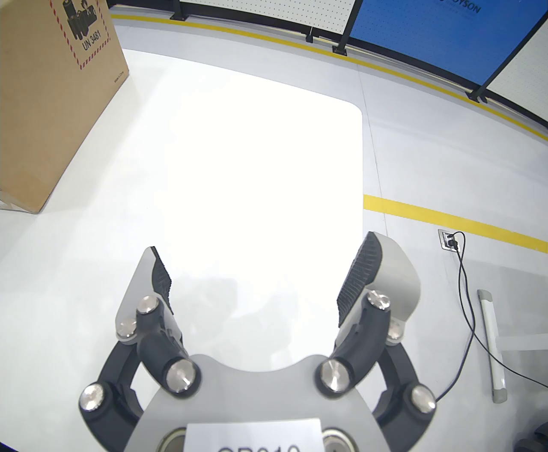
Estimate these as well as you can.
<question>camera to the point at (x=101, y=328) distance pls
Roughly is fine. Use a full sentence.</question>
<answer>From the lens, the point at (x=101, y=328) is about 20 cm away.</answer>
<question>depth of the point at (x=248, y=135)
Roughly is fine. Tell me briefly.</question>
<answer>The point at (x=248, y=135) is at a depth of 34 cm.</answer>
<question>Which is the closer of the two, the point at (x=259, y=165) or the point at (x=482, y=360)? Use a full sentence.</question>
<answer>Of the point at (x=259, y=165) and the point at (x=482, y=360), nearest the camera position is the point at (x=259, y=165).</answer>
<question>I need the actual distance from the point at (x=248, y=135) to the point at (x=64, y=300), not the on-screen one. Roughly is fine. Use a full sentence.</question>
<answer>The point at (x=64, y=300) lies at a distance from the point at (x=248, y=135) of about 31 cm.</answer>
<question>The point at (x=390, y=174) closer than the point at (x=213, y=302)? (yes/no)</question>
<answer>no</answer>
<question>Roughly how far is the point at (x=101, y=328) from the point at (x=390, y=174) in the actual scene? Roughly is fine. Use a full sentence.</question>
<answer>The direct distance between the point at (x=101, y=328) and the point at (x=390, y=174) works out to 144 cm.</answer>
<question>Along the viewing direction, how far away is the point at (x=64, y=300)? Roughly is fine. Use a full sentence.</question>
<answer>The estimated depth of the point at (x=64, y=300) from the camera is 20 cm.</answer>
